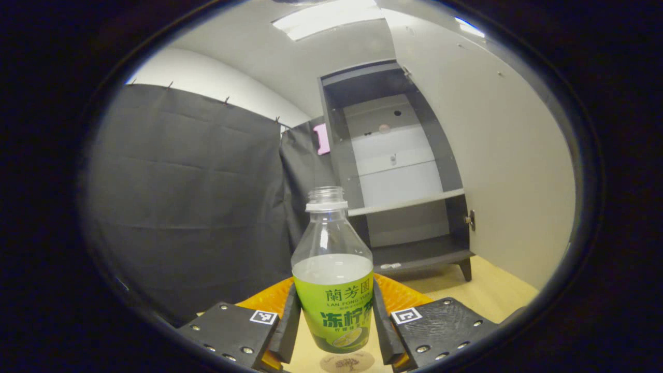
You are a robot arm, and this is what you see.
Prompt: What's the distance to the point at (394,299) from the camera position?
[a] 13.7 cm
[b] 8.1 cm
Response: [b]

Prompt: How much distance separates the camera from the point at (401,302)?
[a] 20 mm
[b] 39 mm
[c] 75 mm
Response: [c]

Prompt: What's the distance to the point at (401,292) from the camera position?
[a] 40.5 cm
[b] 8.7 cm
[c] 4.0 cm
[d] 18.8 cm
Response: [b]

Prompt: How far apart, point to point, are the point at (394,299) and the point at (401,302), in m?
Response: 0.007 m

